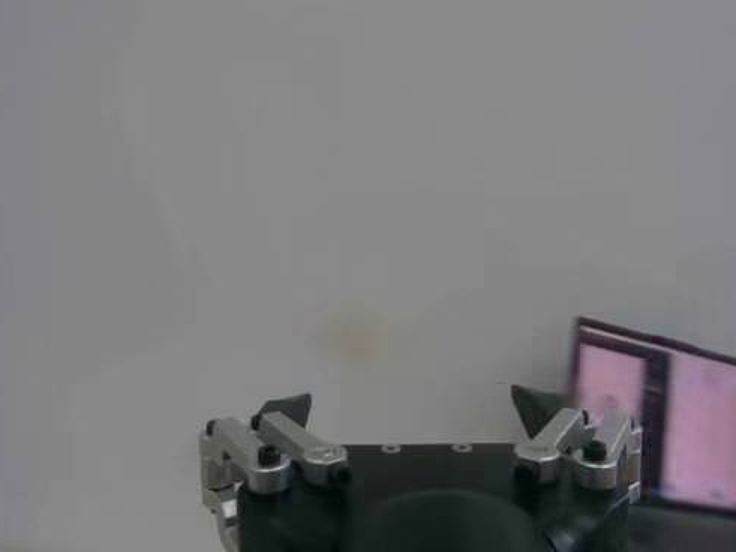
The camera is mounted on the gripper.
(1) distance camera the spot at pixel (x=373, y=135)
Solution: Around 737 millimetres.
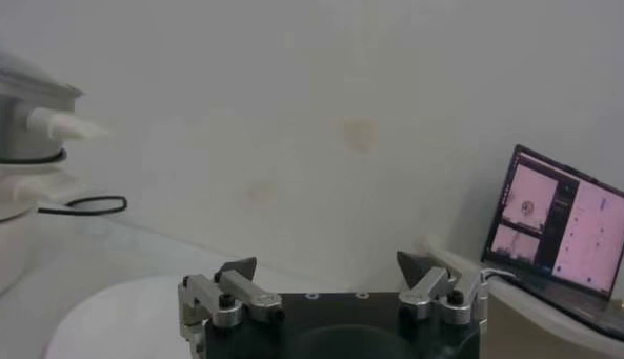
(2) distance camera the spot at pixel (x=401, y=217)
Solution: Around 763 millimetres.
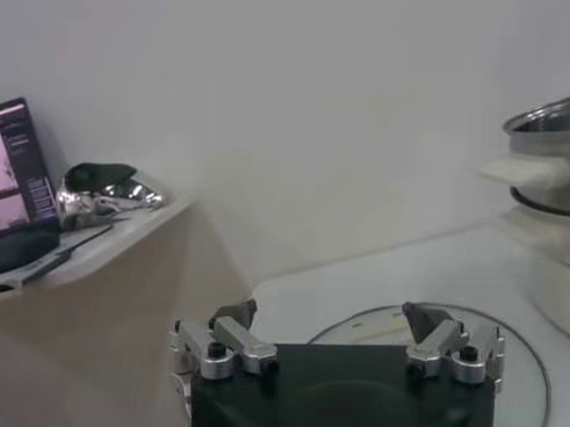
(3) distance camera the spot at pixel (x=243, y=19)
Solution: Around 652 millimetres.
